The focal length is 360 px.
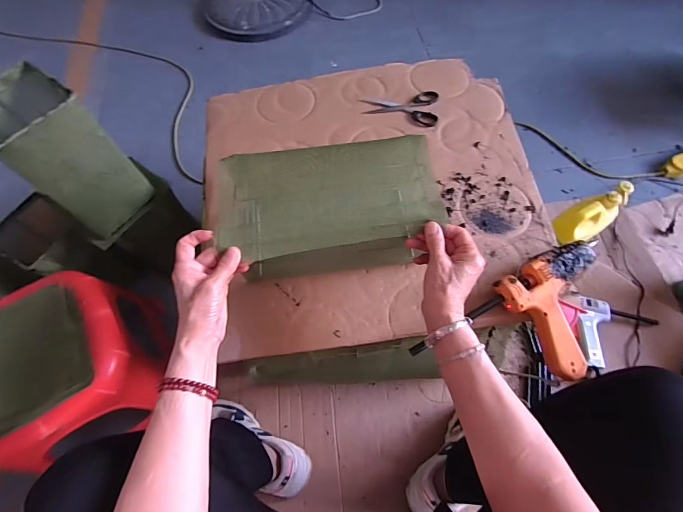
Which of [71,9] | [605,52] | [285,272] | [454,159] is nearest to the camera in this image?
[285,272]

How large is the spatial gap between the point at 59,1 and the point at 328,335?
2241mm

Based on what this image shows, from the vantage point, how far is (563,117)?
118.3cm

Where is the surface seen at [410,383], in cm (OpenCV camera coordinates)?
(15.4, 28.2, 80.6)

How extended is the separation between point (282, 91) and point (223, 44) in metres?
0.800

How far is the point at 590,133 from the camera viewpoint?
1147 millimetres

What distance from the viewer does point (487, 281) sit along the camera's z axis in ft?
1.799

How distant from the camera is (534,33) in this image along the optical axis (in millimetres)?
1256

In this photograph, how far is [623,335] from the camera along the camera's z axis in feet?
2.714

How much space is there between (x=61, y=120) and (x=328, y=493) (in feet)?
2.615

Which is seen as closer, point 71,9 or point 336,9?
point 336,9

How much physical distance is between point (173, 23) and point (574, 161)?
60.08 inches

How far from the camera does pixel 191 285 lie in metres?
0.415

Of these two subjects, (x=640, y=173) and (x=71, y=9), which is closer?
(x=640, y=173)

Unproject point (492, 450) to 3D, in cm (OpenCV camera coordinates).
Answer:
(14.7, 18.8, 35.3)

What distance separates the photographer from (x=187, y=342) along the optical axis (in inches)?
15.41

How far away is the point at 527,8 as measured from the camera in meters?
1.333

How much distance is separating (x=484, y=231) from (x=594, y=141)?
0.859 metres

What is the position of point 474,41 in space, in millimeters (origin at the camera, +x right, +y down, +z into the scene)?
(482, -779, 1292)

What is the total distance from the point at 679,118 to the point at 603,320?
916 millimetres

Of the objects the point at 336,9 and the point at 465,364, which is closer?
the point at 465,364

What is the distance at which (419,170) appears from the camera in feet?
1.557

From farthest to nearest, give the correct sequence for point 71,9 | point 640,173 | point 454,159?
point 71,9 > point 640,173 > point 454,159
